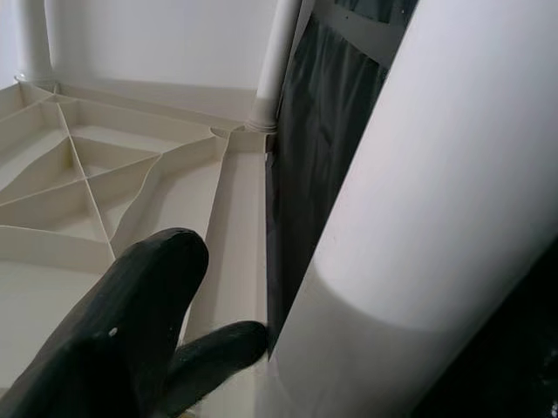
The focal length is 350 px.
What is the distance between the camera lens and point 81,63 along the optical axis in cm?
46.2

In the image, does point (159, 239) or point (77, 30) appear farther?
point (77, 30)

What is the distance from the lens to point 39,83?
1.481 ft

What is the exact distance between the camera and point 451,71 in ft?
0.244

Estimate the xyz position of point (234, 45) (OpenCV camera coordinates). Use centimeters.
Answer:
(-5.9, -21.4, 46.9)

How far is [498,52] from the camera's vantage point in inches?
2.67

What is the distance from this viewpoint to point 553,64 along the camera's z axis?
0.207 feet

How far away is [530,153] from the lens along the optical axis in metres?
0.070

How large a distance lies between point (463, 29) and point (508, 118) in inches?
0.79

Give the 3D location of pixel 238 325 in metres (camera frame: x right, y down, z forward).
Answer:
(-0.013, 0.039, 0.114)

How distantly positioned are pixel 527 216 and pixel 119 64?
1.669ft

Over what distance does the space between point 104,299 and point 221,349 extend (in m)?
0.052

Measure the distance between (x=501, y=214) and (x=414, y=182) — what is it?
0.020 meters

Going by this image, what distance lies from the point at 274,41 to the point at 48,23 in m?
0.285

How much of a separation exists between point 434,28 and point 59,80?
1.731 ft

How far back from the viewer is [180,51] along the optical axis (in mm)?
463

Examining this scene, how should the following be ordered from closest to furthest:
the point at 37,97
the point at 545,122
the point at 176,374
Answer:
1. the point at 545,122
2. the point at 176,374
3. the point at 37,97

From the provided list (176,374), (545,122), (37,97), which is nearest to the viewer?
(545,122)

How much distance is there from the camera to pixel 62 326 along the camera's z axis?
0.212 ft

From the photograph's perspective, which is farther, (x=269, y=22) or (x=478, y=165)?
(x=269, y=22)

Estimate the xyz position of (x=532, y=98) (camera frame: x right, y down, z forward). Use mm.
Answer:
(48, -20, 67)

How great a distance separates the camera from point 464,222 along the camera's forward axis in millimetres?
78
